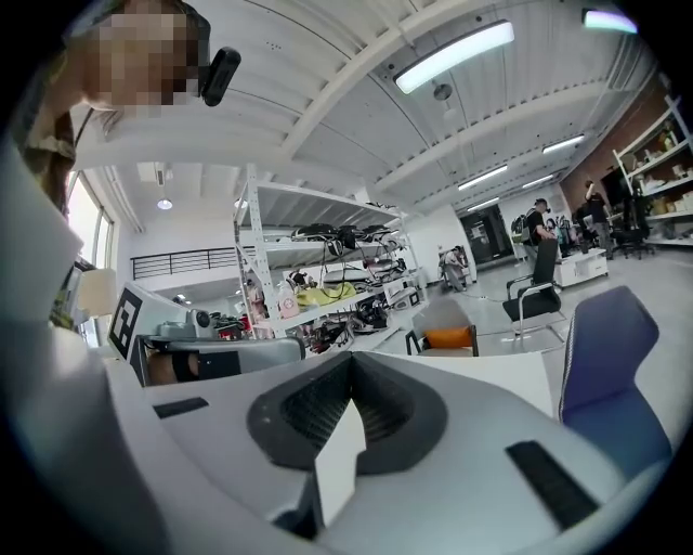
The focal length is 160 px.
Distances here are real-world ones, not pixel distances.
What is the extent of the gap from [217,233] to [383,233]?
6909mm

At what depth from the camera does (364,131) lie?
67.52 inches

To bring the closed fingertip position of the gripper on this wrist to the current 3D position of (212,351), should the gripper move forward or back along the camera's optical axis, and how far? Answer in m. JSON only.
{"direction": "back", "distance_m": 0.022}

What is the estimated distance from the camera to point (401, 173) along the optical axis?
2634mm

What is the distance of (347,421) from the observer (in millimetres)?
353

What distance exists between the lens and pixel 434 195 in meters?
3.97

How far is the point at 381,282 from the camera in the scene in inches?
60.47

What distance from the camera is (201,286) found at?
5012 mm

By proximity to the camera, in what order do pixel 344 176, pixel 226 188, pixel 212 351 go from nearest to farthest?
1. pixel 212 351
2. pixel 344 176
3. pixel 226 188

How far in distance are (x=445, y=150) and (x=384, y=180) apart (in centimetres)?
120.5

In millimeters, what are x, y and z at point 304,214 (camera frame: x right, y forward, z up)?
(-438, 1445, 523)

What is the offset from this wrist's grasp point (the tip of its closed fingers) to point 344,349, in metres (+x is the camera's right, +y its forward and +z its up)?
(-0.044, 1.012, -0.524)

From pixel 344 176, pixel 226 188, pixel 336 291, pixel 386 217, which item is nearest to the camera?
pixel 336 291

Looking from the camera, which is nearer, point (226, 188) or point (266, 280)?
point (266, 280)

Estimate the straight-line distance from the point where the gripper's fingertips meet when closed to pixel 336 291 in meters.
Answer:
1.04

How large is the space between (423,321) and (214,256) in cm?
728.0

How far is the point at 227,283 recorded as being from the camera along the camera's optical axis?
587.6 cm

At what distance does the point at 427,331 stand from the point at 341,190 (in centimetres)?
231.8

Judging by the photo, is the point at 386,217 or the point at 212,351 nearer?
the point at 212,351

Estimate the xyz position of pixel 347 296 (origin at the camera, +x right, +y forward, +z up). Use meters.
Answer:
(-0.034, 1.147, -0.186)

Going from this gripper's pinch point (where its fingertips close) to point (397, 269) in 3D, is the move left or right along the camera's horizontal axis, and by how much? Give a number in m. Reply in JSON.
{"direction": "right", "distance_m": 0.542}

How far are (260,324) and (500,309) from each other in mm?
3252

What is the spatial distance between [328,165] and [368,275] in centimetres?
178.2

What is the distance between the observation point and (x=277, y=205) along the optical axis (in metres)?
1.16

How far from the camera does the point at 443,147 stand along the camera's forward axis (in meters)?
2.05

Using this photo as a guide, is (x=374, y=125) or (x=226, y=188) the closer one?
(x=374, y=125)

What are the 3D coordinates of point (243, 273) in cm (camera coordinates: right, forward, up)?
(-88.1, 118.1, -2.8)
